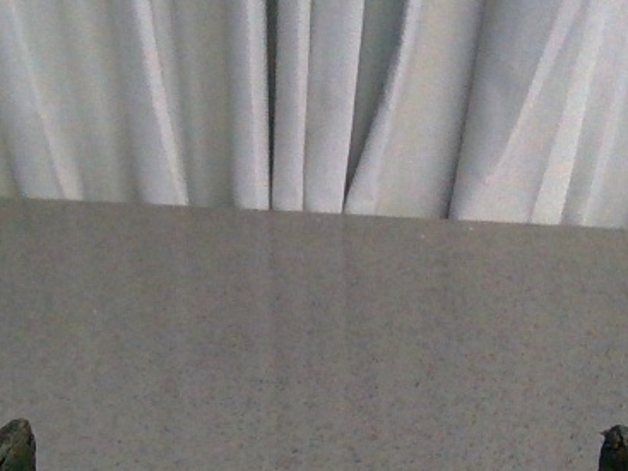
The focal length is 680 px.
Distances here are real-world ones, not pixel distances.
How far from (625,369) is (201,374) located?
296 millimetres

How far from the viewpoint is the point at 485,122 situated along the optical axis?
0.623 meters

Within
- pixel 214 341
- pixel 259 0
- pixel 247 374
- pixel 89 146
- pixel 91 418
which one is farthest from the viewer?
pixel 89 146

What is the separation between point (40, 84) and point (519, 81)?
45.1cm

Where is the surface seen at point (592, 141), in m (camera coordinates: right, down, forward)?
(0.247, -0.083, 0.634)

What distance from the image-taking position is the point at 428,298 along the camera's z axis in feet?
1.834

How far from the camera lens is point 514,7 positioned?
566 millimetres

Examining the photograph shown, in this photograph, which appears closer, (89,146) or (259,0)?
(259,0)

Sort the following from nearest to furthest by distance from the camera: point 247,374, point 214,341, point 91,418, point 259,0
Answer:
point 91,418, point 247,374, point 214,341, point 259,0

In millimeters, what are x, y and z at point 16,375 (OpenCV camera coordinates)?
(-210, 99, 460)

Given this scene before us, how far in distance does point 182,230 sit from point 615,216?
1.388 ft

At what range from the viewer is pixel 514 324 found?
0.528m

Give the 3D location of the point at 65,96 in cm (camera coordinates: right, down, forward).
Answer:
(-25.5, -14.2, 69.4)

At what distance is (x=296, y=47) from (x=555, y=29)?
0.683 feet

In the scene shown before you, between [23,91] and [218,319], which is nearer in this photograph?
[218,319]

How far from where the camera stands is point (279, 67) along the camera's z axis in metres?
0.624

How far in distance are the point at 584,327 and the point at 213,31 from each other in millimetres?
410

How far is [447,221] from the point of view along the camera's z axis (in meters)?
0.686

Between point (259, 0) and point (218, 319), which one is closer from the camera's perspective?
point (218, 319)

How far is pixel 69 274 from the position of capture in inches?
23.18

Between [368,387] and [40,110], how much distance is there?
45.0 cm

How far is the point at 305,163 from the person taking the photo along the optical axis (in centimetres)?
67.4

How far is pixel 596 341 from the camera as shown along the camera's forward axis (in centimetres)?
51.1
